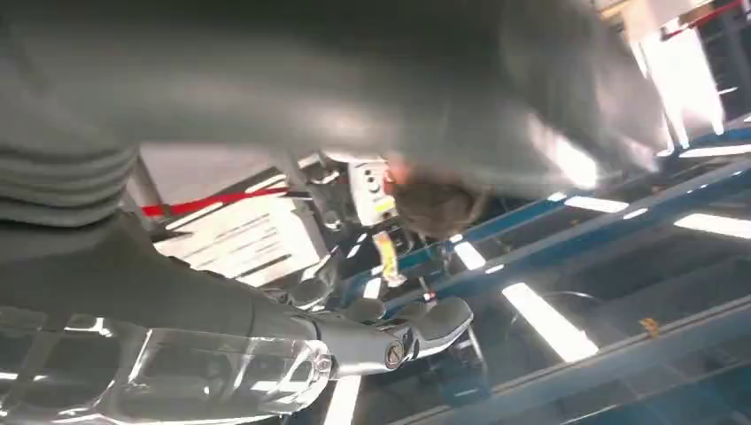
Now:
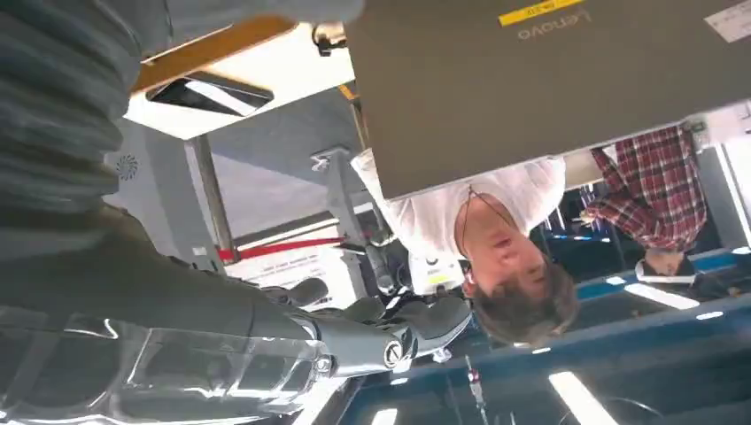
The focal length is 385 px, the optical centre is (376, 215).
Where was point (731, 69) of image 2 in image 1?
out of view
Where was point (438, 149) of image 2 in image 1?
out of view
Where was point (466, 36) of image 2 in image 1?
out of view
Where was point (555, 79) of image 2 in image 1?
out of view
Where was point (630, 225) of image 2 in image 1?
hidden
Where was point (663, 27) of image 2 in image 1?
out of view
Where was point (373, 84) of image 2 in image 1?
out of view
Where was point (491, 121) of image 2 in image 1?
out of view
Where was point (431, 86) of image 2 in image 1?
out of view
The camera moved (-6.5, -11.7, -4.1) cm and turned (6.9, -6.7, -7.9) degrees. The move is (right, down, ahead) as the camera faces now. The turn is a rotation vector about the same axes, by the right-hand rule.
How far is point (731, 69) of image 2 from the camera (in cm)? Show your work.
In image 1: out of view, so can't triangulate
Estimated depth ≈ 27.8 cm
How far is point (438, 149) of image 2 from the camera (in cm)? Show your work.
In image 1: out of view, so can't triangulate
Estimated depth ≈ 30.4 cm
